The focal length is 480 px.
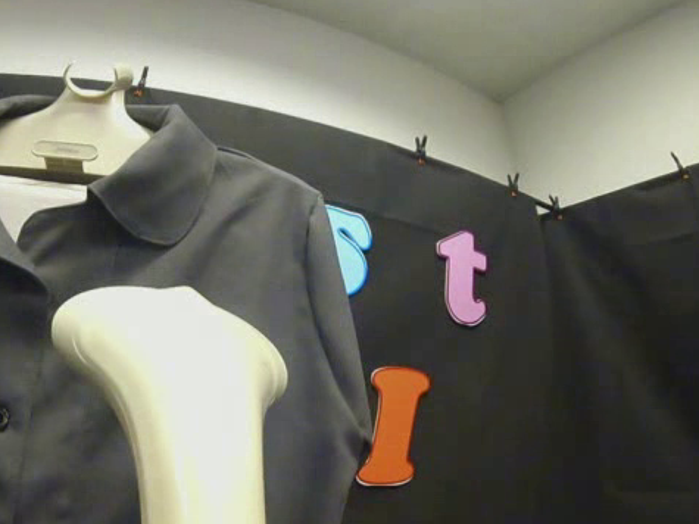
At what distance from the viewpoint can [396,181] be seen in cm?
142.2

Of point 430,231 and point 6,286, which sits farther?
point 430,231

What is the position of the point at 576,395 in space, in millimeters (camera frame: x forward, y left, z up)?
(1393, -764, -434)

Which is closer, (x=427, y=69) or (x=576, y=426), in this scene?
(x=576, y=426)

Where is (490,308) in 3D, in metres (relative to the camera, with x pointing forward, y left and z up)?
(1.421, -0.434, -0.141)

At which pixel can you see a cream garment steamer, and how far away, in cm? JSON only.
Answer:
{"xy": [184, 489], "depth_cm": 10.2}

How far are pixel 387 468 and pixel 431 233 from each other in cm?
74.8

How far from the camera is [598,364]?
4.534 ft

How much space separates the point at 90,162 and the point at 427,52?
2.885 meters

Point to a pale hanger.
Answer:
[66, 139]

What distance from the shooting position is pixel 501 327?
141.8 centimetres

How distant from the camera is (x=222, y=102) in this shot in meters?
1.282

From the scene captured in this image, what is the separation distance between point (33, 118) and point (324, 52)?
7.795 feet

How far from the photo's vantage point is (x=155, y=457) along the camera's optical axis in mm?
108

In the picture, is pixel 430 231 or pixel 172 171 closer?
pixel 172 171

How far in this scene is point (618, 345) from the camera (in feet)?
4.430

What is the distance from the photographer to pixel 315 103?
7.173 feet

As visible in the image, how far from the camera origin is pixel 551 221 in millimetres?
1758

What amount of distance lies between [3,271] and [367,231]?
106.9 cm
